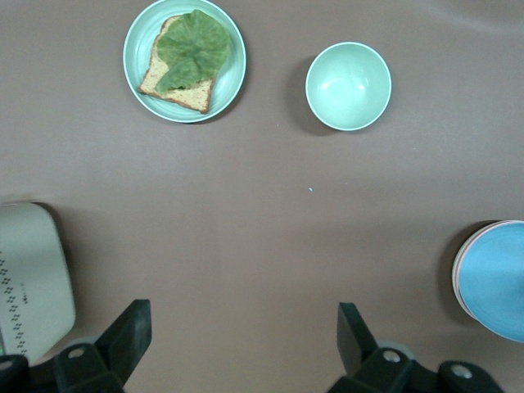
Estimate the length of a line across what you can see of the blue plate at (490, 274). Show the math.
Physical span ~ 18.1 cm
Edge pixels: (490, 228), (490, 329)
Span in the image = 329 - 228 = 101 px
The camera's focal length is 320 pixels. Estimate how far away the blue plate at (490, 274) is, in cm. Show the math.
Distance from the camera = focal length * physical span / span in the image = 320 * 18.1 / 101 = 57.3 cm
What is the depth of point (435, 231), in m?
0.578
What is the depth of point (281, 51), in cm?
53.8
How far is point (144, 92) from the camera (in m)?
0.520
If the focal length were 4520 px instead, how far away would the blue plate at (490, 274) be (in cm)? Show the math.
Distance from the camera = focal length * physical span / span in the image = 4520 * 18.1 / 101 = 810.0 cm
